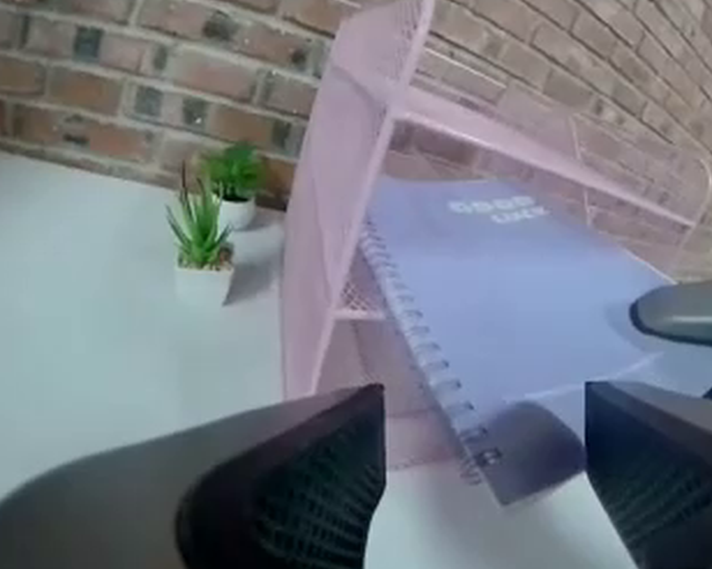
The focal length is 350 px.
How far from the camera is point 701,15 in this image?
0.370 meters

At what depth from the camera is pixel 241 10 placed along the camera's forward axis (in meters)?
0.376

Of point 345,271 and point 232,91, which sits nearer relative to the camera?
point 345,271

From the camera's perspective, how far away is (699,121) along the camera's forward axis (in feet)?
1.828

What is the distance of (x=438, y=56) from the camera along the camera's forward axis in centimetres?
43.6

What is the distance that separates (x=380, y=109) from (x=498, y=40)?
48.9 centimetres

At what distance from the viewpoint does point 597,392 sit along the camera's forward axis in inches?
2.85

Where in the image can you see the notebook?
(525, 301)

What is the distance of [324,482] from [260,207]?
510mm

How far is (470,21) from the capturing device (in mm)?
405

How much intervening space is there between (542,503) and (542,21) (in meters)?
0.651

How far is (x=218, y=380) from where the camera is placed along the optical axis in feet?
0.971

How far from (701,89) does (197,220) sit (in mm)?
1089

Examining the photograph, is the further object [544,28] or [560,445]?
[544,28]

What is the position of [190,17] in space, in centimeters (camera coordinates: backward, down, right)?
(-37.3, -31.3, -23.4)

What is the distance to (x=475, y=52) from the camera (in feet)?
1.425

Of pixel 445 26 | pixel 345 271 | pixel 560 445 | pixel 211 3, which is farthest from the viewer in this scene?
pixel 445 26

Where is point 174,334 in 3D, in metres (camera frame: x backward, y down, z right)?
(-0.319, 0.046, -0.160)
